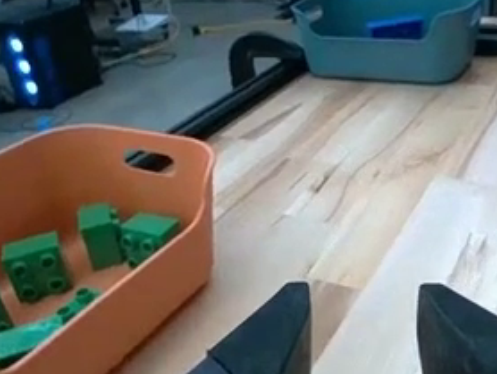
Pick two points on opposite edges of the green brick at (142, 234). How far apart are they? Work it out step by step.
Physical size ≈ 3.3 cm
Opposite edges: (123, 250), (165, 216)
Size in pixels = √((165 - 123)² + (250 - 216)²) = 54 px
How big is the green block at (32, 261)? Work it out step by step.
Physical size ≈ 3.7 cm
Opposite edges: (26, 238), (43, 296)
Size in pixels = √((43 - 26)² + (296 - 238)²) = 60 px
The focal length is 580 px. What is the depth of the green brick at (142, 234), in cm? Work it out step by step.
Distance from the camera = focal length × physical size / size in pixels = 580 × 3.3 / 54 = 35.4 cm
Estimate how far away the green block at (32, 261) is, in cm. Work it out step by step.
Distance from the camera = focal length × physical size / size in pixels = 580 × 3.7 / 60 = 35.8 cm
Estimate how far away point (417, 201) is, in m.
0.420
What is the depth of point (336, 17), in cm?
74.8
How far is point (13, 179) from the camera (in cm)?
37.9
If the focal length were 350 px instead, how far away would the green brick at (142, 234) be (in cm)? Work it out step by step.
Distance from the camera = focal length × physical size / size in pixels = 350 × 3.3 / 54 = 21.4 cm
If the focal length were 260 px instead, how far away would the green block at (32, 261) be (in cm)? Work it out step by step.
Distance from the camera = focal length × physical size / size in pixels = 260 × 3.7 / 60 = 16.0 cm
